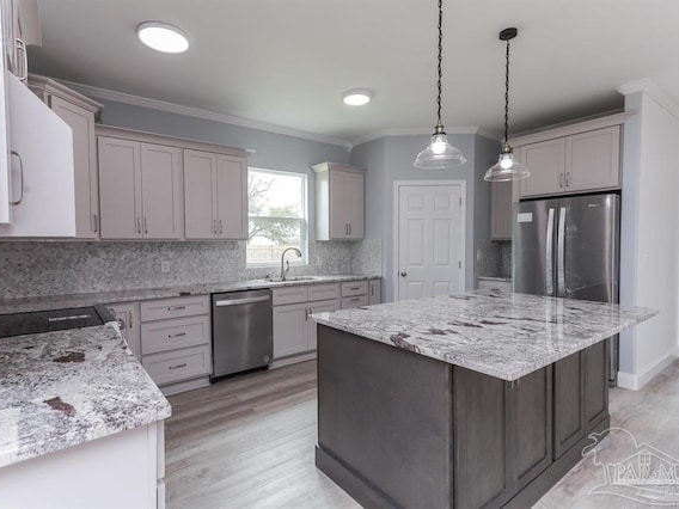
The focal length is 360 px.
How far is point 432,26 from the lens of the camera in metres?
2.34

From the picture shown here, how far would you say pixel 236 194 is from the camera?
12.2 feet

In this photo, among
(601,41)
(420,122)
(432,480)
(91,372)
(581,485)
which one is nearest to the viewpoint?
(91,372)

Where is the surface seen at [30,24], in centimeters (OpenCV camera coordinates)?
(-132, -98, 151)

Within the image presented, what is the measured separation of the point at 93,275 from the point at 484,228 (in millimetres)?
4322

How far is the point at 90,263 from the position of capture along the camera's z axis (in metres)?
3.17

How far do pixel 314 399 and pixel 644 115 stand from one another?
3.82 metres

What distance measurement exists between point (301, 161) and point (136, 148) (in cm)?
197

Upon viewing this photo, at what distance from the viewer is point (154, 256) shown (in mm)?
3525

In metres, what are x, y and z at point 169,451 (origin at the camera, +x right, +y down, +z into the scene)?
(-1.10, 1.26, 2.30)

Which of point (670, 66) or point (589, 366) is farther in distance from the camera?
point (670, 66)

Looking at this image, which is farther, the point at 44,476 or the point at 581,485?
the point at 581,485

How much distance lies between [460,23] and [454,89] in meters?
1.04

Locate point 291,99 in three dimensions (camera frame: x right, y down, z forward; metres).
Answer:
(-0.48, -1.52, 3.52)

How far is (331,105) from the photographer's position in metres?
3.68

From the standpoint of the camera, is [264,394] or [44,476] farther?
[264,394]

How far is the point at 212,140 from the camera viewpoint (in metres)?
3.87

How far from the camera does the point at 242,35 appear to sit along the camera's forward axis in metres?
2.42

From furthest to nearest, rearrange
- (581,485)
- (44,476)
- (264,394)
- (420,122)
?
(420,122) > (264,394) > (581,485) > (44,476)

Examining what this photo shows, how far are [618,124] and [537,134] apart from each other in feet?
2.25

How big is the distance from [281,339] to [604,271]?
10.3 ft

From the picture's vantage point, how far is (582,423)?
221cm

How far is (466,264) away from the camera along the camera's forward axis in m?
4.42
